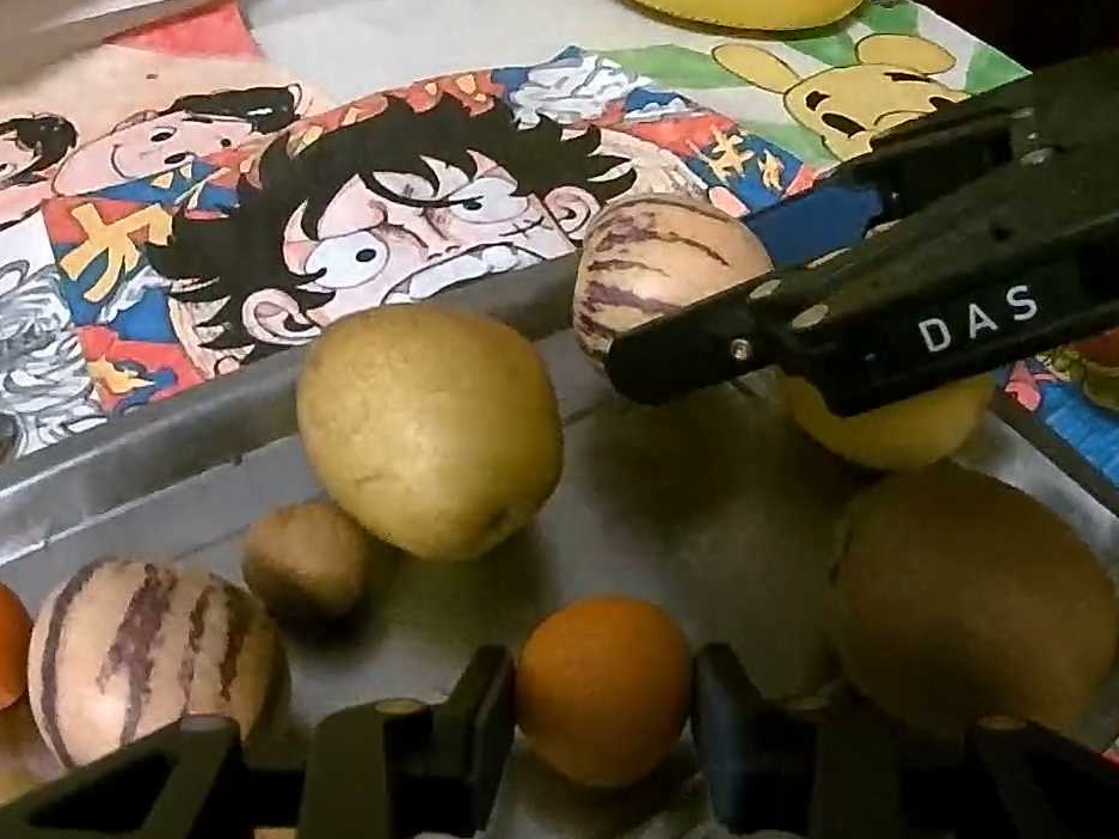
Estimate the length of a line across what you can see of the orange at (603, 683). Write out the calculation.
Actual span ~ 3.4 cm
Edge pixels: (603, 596), (603, 788)
Span in pixels = 788 - 596 = 192 px
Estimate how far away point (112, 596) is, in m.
0.134
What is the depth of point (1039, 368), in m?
0.253
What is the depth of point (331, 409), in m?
0.181
